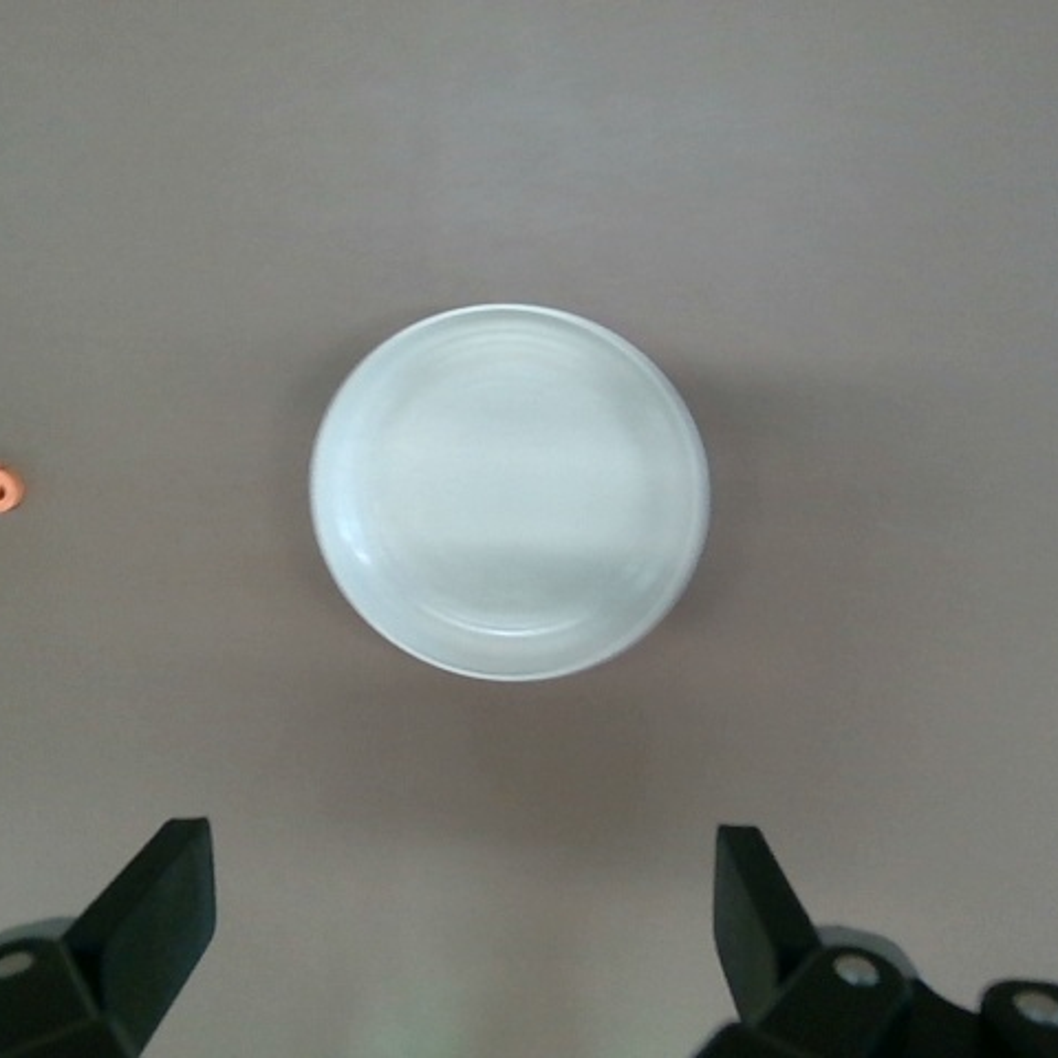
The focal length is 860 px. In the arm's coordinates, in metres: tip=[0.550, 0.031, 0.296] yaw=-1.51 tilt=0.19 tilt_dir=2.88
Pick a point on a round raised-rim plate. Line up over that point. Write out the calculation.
Round raised-rim plate: pixel (510, 472)
Spot straight below the gripper: (535, 479)
Offset right in the image ~ -0.013 m
Offset up in the image ~ 0.004 m
Image right, in the arm's axes = (cos(yaw), sin(yaw)) = (cos(-1.51), sin(-1.51)) = (0.061, -0.998)
Image up, in the arm's axes = (-sin(yaw), cos(yaw)) = (0.998, 0.061)
Move = offset right * image right + offset up * image up = -0.013 * (0.061, -0.998) + 0.004 * (0.998, 0.061) = (0.003, 0.013) m
New position = tip + move = (0.550, 0.031) + (0.003, 0.013) = (0.553, 0.044) m
Distance to move = sqrt(0.003**2 + 0.013**2) = 0.013 m
Lined up before moving (within 0.02 m)? 0.013 < 0.02, so yes
